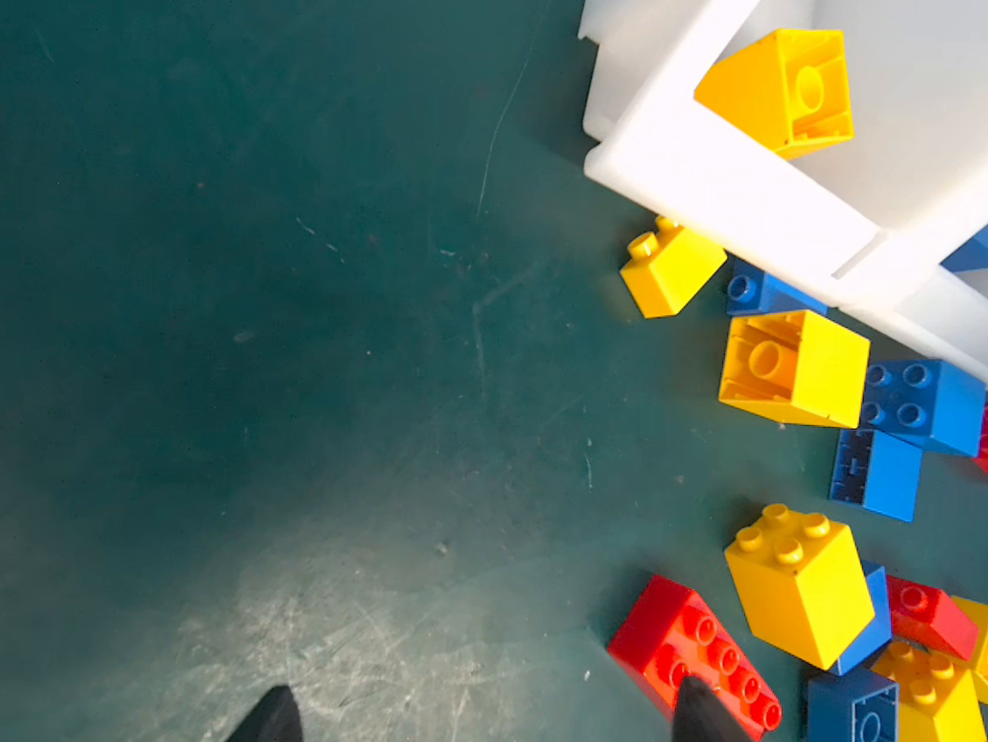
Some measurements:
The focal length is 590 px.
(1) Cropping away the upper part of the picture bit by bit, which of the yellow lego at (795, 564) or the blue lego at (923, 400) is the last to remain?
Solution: the yellow lego
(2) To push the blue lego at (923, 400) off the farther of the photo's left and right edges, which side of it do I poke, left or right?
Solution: right
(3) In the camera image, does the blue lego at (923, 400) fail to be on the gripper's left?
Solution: yes
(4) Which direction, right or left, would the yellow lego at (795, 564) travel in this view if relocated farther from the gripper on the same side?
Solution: right
